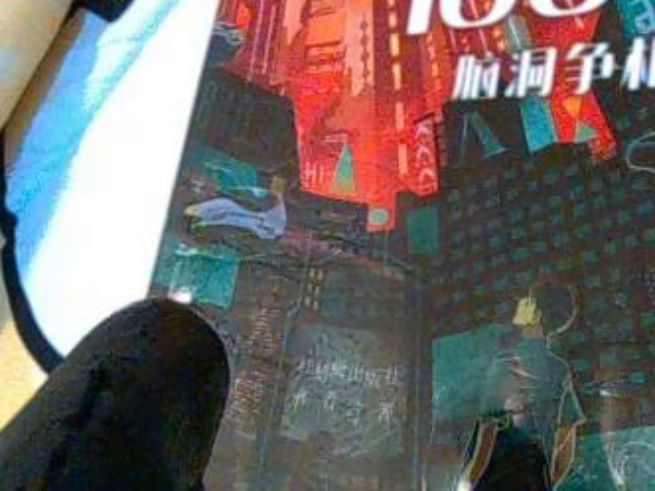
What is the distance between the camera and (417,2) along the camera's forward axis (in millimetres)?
150

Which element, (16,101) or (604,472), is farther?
(16,101)

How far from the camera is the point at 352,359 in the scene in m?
0.137

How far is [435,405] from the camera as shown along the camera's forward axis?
0.410 feet

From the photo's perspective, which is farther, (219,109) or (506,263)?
(219,109)

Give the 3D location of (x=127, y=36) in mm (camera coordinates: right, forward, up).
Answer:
(-50, 212, 53)

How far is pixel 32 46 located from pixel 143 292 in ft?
0.281

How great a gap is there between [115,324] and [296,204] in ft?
0.223

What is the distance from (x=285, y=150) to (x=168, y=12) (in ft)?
0.216

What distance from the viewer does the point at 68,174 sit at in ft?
0.692

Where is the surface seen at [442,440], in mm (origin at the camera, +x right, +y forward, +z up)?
(18, 122, -31)

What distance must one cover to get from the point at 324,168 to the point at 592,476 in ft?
0.247

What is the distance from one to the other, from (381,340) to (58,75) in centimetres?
13.6

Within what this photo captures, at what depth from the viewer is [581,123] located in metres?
0.122

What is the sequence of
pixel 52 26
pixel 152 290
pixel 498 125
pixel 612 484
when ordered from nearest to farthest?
pixel 612 484 < pixel 498 125 < pixel 152 290 < pixel 52 26

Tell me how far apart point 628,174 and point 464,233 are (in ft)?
0.092

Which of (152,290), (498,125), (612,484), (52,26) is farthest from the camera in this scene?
(52,26)

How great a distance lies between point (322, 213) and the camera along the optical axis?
0.150 meters

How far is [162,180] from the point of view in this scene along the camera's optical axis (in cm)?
18.8

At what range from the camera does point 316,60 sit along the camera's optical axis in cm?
16.1

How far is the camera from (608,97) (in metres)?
0.121

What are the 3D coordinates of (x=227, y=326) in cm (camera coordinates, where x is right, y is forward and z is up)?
(-1.9, 15.8, -1.6)
